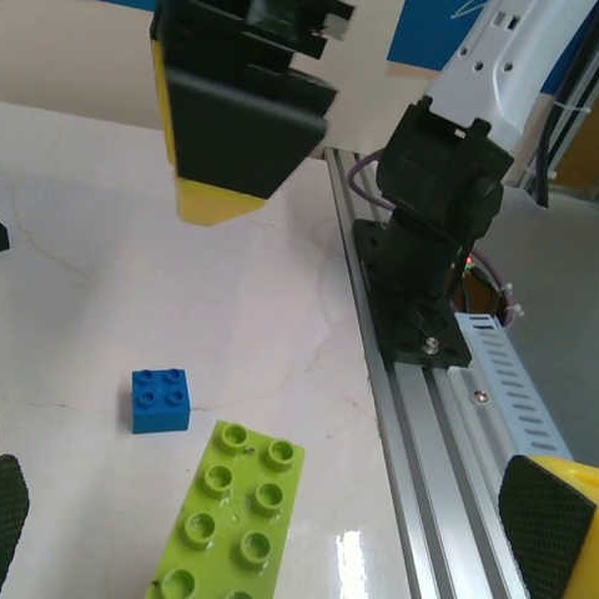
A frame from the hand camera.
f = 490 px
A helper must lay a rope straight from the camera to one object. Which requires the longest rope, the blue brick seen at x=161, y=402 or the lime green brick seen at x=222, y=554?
the blue brick
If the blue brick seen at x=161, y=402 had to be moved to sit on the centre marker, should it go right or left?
right
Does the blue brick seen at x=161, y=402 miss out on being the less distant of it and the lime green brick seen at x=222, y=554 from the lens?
yes
